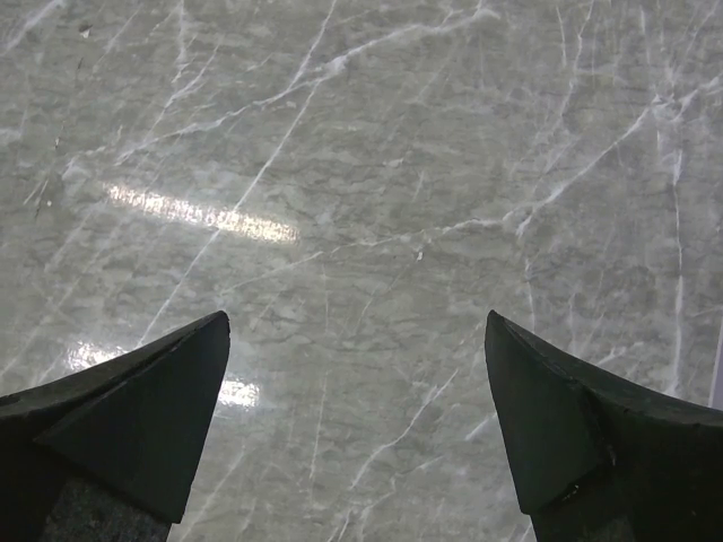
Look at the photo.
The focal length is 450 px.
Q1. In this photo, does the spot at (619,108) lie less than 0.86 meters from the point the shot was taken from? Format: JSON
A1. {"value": true}

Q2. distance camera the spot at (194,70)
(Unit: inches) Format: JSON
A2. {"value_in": 16}

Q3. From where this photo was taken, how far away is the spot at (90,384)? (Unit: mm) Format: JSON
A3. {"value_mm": 87}

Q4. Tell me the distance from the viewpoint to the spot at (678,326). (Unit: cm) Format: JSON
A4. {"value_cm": 37}

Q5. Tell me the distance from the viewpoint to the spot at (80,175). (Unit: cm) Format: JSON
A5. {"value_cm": 39}

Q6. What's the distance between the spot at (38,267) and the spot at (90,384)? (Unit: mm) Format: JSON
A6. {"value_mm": 379}

